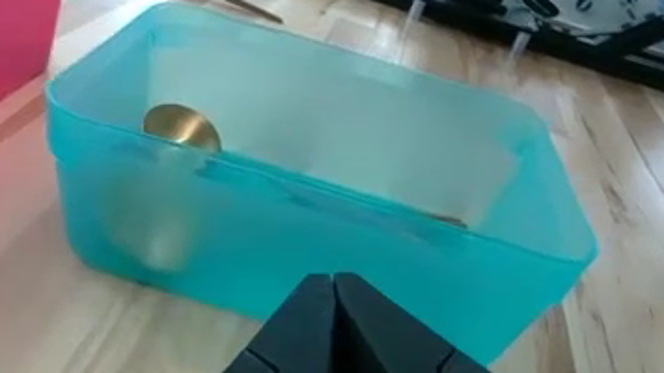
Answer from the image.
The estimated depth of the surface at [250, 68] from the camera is 296 mm.
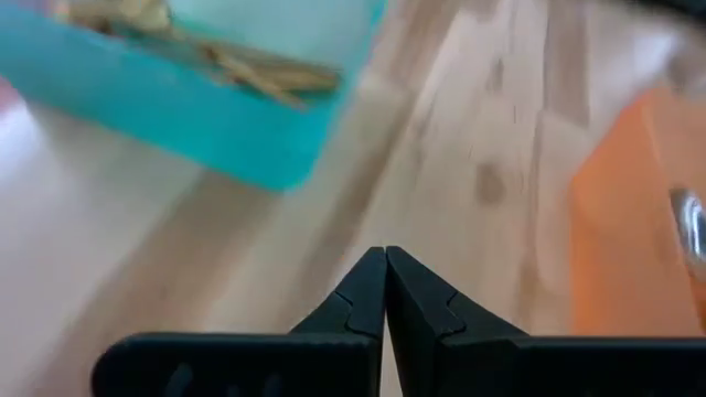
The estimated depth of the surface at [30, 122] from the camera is 184 mm.
